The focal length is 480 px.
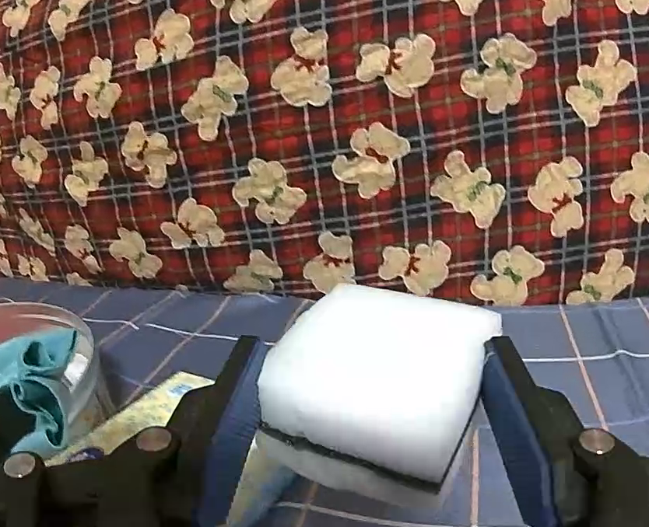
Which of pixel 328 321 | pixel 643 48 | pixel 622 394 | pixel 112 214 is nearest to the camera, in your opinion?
pixel 328 321

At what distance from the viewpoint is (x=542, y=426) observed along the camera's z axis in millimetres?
78

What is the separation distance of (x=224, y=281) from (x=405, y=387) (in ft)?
1.514

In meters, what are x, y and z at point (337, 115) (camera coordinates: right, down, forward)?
(0.011, -0.141, 0.442)

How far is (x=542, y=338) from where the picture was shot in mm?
399

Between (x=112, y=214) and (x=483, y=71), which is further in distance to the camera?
(x=112, y=214)

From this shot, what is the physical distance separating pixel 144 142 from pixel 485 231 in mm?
377

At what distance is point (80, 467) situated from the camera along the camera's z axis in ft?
0.252

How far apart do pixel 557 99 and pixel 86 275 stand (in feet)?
2.044

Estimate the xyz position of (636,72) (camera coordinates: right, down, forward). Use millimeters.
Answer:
(299, -180, 361)

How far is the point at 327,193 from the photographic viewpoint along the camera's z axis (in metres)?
0.475

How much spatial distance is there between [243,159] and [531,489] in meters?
0.449

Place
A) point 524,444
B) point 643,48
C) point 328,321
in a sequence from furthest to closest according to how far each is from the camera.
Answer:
1. point 643,48
2. point 328,321
3. point 524,444

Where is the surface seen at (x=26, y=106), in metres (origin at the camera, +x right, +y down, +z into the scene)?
(-0.400, -0.194, 0.519)

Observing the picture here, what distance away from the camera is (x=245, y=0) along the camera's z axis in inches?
16.19

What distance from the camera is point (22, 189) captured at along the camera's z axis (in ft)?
1.866

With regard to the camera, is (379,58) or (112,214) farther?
(112,214)

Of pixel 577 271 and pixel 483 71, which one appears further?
pixel 577 271

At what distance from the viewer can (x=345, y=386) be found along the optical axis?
0.108m

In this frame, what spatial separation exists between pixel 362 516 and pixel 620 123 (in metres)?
0.409

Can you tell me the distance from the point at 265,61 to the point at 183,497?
0.431m

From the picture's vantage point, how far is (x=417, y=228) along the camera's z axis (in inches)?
18.71

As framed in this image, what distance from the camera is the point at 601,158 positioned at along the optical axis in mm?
402
